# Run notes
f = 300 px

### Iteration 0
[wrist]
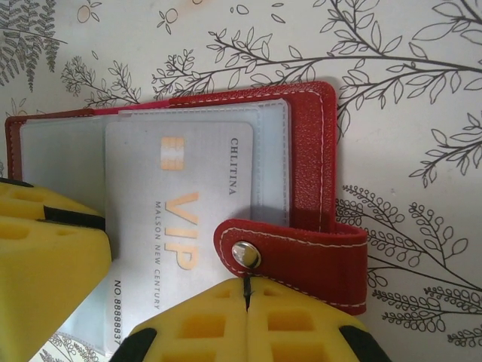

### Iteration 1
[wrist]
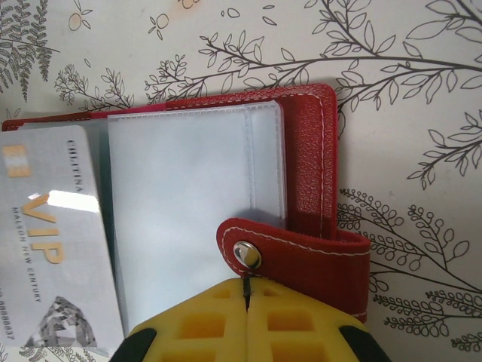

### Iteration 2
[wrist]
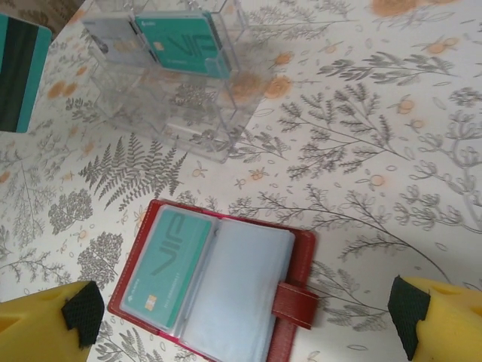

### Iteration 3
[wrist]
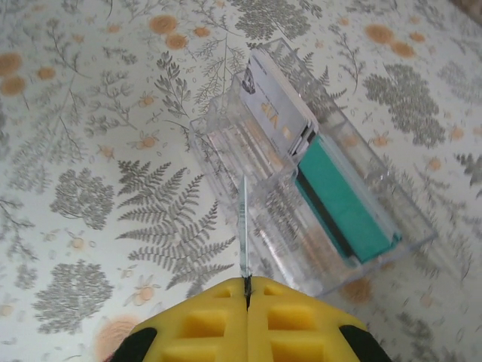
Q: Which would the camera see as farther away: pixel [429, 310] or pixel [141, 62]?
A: pixel [141, 62]
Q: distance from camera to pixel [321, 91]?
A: about 35.7 centimeters
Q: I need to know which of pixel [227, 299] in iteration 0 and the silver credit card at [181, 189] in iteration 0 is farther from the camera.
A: the silver credit card at [181, 189] in iteration 0
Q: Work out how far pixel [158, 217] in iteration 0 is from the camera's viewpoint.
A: about 10.1 centimeters
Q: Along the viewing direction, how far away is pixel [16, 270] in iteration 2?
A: about 32.8 centimeters
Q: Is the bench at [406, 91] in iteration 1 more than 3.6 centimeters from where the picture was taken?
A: yes
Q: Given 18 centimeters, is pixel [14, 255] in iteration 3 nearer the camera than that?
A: no
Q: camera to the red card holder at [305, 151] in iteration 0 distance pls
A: about 8.6 centimeters
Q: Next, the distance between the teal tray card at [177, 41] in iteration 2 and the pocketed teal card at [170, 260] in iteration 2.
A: about 18.5 centimeters
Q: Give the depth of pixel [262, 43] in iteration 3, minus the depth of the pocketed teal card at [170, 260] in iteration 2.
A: 15.3 centimeters
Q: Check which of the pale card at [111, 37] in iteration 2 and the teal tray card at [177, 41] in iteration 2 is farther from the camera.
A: the pale card
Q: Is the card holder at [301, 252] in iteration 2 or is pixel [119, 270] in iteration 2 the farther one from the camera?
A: pixel [119, 270] in iteration 2
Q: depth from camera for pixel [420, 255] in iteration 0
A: about 7.9 centimeters
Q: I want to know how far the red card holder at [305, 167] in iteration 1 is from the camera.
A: about 8.4 centimeters
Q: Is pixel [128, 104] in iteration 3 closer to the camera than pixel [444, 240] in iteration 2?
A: no
